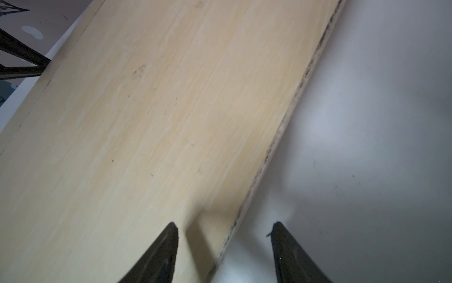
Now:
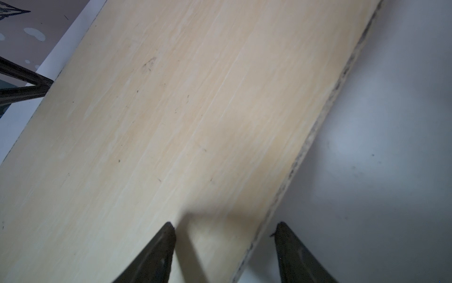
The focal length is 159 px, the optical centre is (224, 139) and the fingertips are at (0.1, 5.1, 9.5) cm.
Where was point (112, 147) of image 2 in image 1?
[106, 148]
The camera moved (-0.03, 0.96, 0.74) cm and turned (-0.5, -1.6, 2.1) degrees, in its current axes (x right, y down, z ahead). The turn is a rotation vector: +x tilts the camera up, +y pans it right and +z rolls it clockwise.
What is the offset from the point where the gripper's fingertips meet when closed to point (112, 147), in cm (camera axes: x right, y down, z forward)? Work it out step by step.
Match in image 1: (106, 148)
Lens distortion: small
Corrected for the turn = (106, 148) rotated by (0.5, 1.6, -2.1) degrees = (113, 151)
Parallax in y = 151 - 147 = 4 px, too small to triangulate
Depth by eye ≈ 13.3 cm
Right of the camera = (x - centre x) × depth / focal length = (112 - 224) × 13.3 / 159 = -9.4 cm
Down from the camera = (y - centre y) × depth / focal length = (147 - 139) × 13.3 / 159 = 0.7 cm
Offset = (right, down, depth) - fingertips = (-9.4, 0.7, 13.3) - (0.1, 5.1, 9.5) = (-9.5, -4.4, 3.8) cm
If I closed now, would that point be between the fingertips? no
